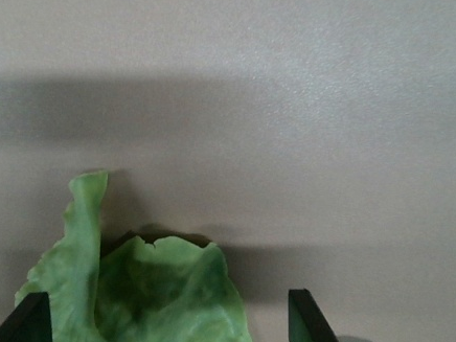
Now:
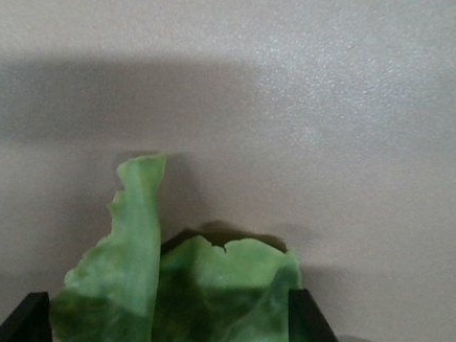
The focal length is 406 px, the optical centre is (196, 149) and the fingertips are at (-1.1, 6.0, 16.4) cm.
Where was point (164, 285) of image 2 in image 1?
[110, 277]
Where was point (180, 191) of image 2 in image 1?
[124, 199]
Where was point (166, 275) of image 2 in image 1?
[112, 269]
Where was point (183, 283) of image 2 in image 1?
[126, 275]
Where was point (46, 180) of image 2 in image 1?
[17, 186]
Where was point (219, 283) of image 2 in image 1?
[152, 273]
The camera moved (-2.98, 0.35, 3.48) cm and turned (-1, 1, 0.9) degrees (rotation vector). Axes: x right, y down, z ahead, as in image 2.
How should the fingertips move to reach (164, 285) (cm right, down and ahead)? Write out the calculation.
Match in image 1: (110, 277)
Lens distortion: small
With the camera's turn undone = (110, 277) rotated by (1, -1, -0.9) degrees = (105, 271)
Parallax in x = 105 - 164 = -59 px
Pixels from centre = 105 - 196 = -91 px
Depth = (focal length · move right - pixels from centre · move ahead) / parallax = (406 · (-2.98) - (-91) · 3.48) / (-59) = (-1209.88 - (-316.68)) / (-59) = -893.2 / (-59) = 15.1 cm
Right of the camera = (x - centre x) · depth / focal length = (164 - 196) · 15.1 / 406 = -1.2 cm
Down from the camera = (y - centre y) · depth / focal length = (285 - 149) · 15.1 / 406 = 5.1 cm
Offset = (right, down, depth) - fingertips = (-1.2, 5.1, 15.1) - (-1.1, 6.0, 16.4) = (-0.1, -0.9, -1.3) cm
Between the fingers? maybe
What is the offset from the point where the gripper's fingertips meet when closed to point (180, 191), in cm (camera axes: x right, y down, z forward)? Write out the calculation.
Match in image 1: (124, 199)
Lens distortion: small
With the camera's turn undone = (124, 199) rotated by (1, -1, -0.9) degrees = (118, 193)
Parallax in x = 118 - 180 = -62 px
Pixels from centre = 118 - 196 = -78 px
Depth = (focal length · move right - pixels from centre · move ahead) / parallax = (406 · (-2.98) - (-78) · 3.48) / (-62) = (-1209.88 - (-271.44)) / (-62) = -938.44 / (-62) = 15.1 cm
Right of the camera = (x - centre x) · depth / focal length = (180 - 196) · 15.1 / 406 = -0.6 cm
Down from the camera = (y - centre y) · depth / focal length = (191 - 149) · 15.1 / 406 = 1.6 cm
Offset = (right, down, depth) - fingertips = (-0.6, 1.6, 15.1) - (-1.1, 6.0, 16.4) = (0.5, -4.4, -1.3) cm
Between the fingers? no
